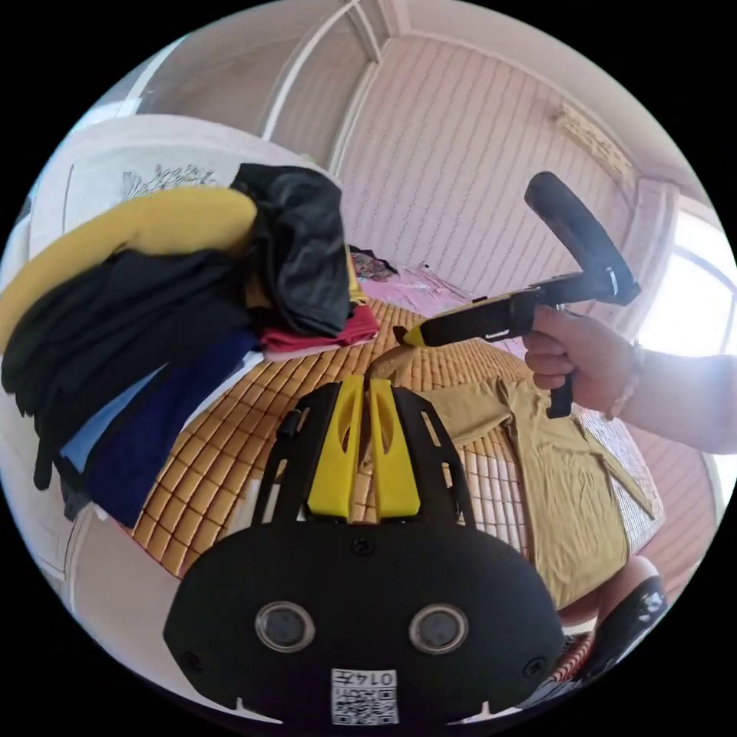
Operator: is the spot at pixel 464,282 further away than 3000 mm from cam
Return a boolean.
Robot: false
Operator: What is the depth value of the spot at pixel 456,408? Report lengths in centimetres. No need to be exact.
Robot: Estimated at 44 cm.
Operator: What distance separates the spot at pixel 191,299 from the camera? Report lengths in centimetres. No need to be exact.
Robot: About 17 cm.
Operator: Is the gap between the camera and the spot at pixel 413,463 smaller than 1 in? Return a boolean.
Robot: false
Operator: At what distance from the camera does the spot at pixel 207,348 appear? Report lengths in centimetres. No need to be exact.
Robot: I'd estimate 22 cm.
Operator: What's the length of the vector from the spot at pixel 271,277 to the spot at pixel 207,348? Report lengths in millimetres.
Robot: approx 120 mm
